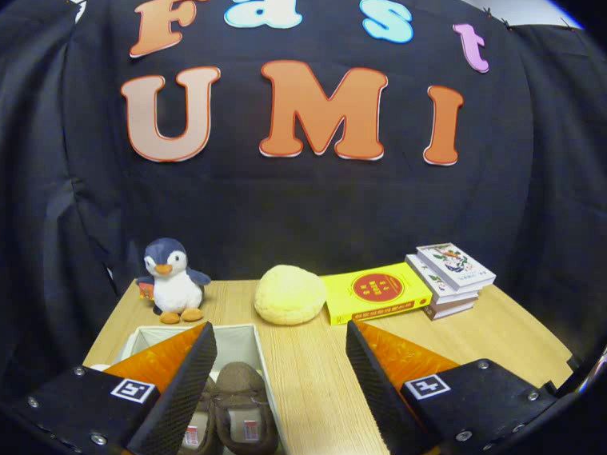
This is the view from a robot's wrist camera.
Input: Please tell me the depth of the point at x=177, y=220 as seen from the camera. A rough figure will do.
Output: In camera coordinates, the point at x=177, y=220 has a depth of 77 centimetres.
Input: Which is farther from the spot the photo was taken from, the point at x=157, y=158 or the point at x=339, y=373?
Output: Of the point at x=157, y=158 and the point at x=339, y=373, the more remote from the camera is the point at x=157, y=158.
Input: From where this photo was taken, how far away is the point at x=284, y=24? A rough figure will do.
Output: The distance between the lens and the point at x=284, y=24 is 53 centimetres.
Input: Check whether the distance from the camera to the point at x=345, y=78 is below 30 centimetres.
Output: Nope.
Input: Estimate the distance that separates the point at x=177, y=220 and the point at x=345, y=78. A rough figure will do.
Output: From the point at x=177, y=220 to the point at x=345, y=78 it is 70 centimetres.
